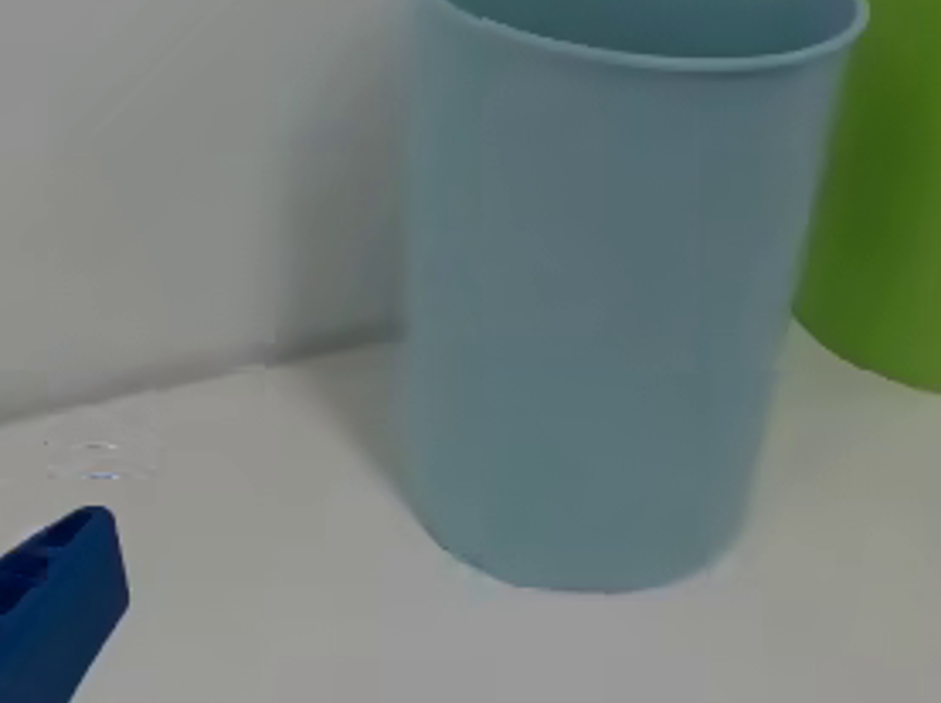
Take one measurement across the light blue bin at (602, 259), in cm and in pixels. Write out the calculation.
Real size ≈ 14.8 cm
Opposite edges: (404, 240), (804, 261)
Size in the image = sqrt((804 - 404)^2 + (261 - 240)^2) = 401 px
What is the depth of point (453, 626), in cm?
49.2
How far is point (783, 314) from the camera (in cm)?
51.2
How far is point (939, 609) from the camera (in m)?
0.524
